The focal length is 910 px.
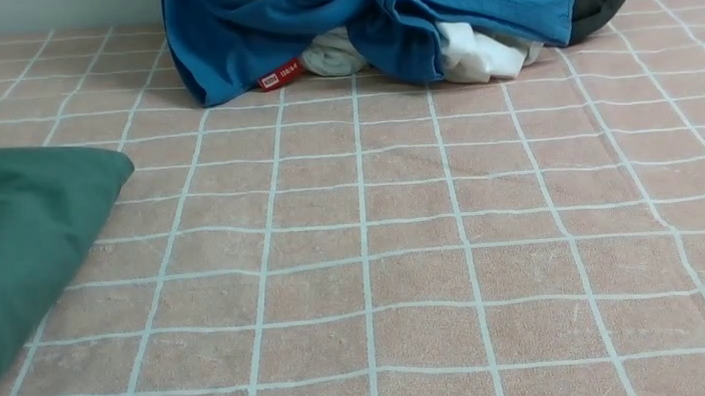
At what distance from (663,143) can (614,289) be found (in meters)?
0.15

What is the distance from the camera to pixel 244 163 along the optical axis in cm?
52.4

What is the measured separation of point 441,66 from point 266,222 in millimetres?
180

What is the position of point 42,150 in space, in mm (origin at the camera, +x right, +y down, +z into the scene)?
(-154, -23, 458)

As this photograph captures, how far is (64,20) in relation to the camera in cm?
77.1

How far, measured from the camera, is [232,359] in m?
0.37

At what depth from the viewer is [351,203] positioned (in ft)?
1.55

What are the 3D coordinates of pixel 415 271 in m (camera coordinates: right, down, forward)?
(0.029, 0.034, 0.412)

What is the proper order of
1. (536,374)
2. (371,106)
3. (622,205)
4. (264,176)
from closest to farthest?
1. (536,374)
2. (622,205)
3. (264,176)
4. (371,106)

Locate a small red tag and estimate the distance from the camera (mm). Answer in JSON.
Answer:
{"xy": [276, 77], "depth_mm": 615}

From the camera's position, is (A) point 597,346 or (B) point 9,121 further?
(B) point 9,121

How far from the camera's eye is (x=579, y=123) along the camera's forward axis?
0.54m

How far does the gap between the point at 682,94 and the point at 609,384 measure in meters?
0.28

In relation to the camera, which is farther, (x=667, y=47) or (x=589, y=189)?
(x=667, y=47)

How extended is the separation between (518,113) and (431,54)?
0.07 meters

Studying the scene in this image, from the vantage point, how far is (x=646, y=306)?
37.8cm

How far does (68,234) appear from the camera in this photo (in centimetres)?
41.4

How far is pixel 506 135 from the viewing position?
53.0 centimetres
